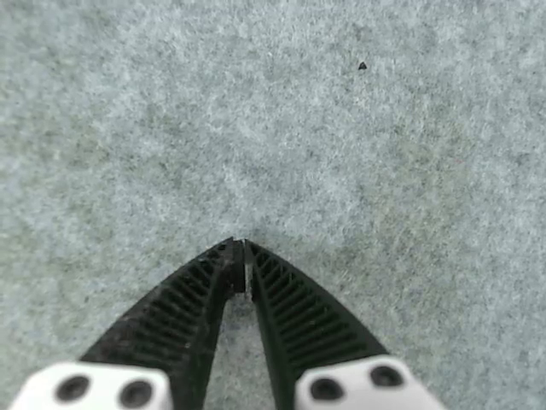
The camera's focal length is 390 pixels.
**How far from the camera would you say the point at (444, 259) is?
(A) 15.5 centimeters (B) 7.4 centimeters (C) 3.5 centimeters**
A

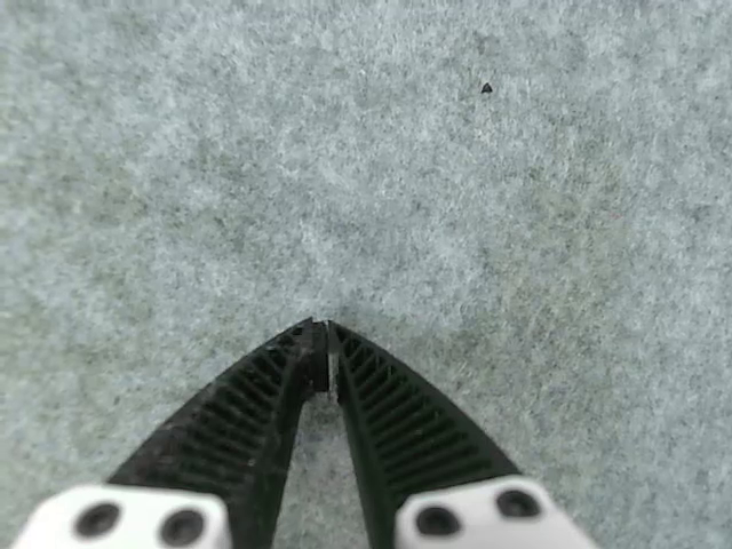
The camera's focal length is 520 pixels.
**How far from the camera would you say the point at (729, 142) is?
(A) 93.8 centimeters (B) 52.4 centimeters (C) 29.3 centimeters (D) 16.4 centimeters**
D

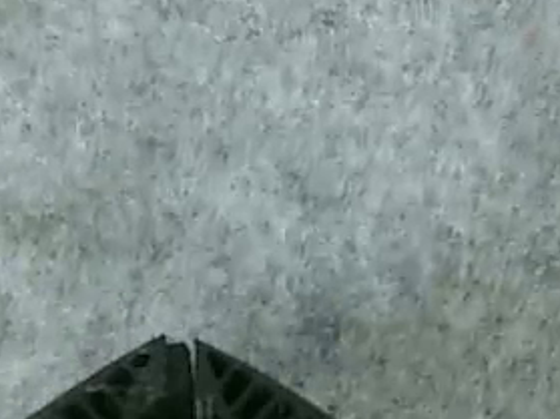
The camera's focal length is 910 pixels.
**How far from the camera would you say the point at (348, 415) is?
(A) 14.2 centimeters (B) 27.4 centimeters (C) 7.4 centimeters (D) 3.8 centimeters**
A

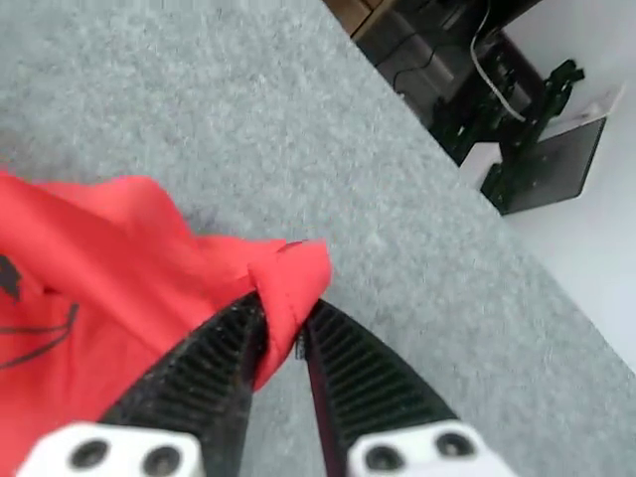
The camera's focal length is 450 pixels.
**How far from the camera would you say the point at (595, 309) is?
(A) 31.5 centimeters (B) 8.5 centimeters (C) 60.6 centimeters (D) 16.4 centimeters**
C

